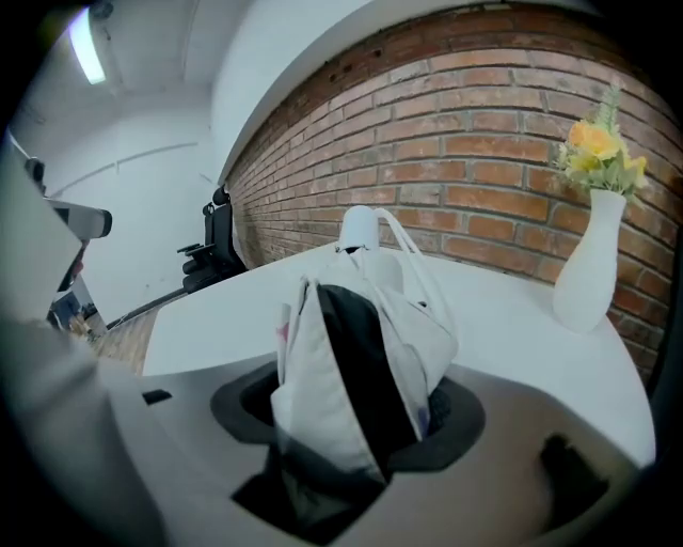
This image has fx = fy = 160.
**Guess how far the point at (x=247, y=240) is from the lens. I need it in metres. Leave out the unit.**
1.849

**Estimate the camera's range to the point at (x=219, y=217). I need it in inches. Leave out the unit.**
51.6

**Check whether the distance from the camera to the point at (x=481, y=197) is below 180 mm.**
Nope

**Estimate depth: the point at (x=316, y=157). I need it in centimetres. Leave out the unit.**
56.6

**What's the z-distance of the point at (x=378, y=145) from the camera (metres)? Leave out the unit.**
0.386

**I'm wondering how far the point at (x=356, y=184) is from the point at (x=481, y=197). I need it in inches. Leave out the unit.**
14.2

